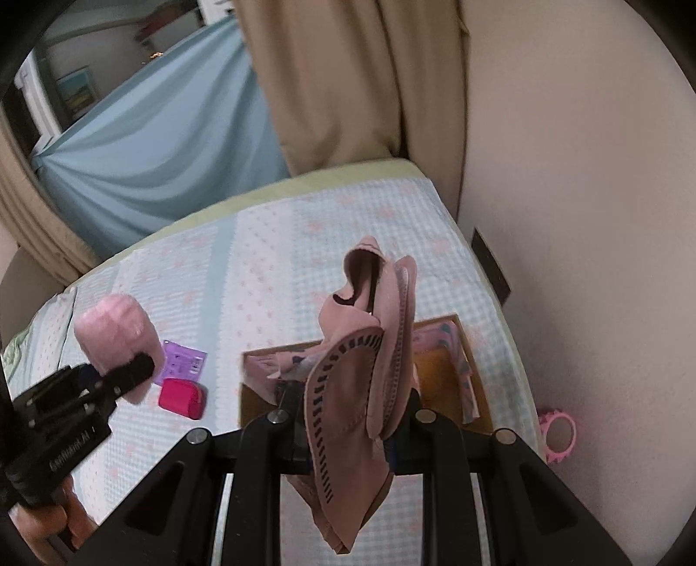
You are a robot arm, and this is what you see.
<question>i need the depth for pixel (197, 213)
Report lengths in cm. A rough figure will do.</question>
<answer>79cm</answer>
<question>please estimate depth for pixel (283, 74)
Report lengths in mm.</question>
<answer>516mm</answer>
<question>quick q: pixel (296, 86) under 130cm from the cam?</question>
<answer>yes</answer>
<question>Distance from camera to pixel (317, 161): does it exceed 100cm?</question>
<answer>no</answer>
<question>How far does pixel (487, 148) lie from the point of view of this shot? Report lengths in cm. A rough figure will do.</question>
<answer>56cm</answer>
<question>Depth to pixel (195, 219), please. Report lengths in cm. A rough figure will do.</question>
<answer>77cm</answer>
